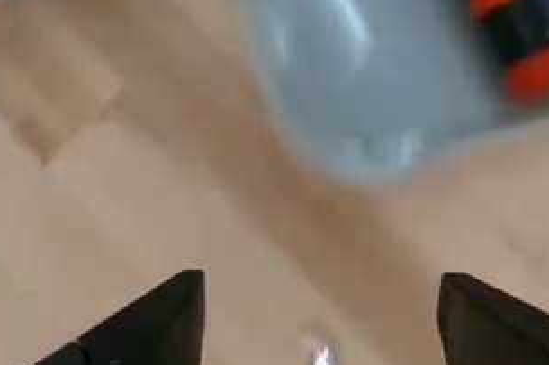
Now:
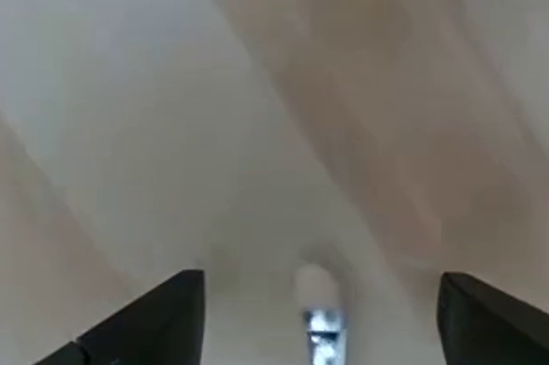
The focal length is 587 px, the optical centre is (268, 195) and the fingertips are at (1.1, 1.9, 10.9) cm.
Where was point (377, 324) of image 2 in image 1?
[352, 361]
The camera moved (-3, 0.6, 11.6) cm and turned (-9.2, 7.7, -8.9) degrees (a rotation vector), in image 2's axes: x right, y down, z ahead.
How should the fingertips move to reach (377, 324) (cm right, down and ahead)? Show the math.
Match in image 1: (352, 361)
Lens distortion: small
Corrected for the turn = (352, 361) rotated by (9.2, -7.7, 8.9) degrees = (253, 267)
Shift in x = 253 - 377 = -124 px
Pixels from centre = 253 - 268 = -15 px
Depth = (focal length · move right - pixels from centre · move ahead) / shift = (587 · (-3) - (-15) · 11.6) / (-124) = (-1761 - (-174)) / (-124) = -1587 / (-124) = 12.8 cm
Right of the camera = (x - centre x) · depth / focal length = (377 - 268) · 12.8 / 587 = 2.4 cm
Down from the camera = (y - centre y) · depth / focal length = (324 - 195) · 12.8 / 587 = 2.8 cm
From the fingertips = (right, down, depth) - fingertips = (2.4, 2.8, 12.8) - (1.1, 1.9, 10.9) = (1.3, 0.9, 1.9) cm
Would closing now pinch that exact spot? maybe
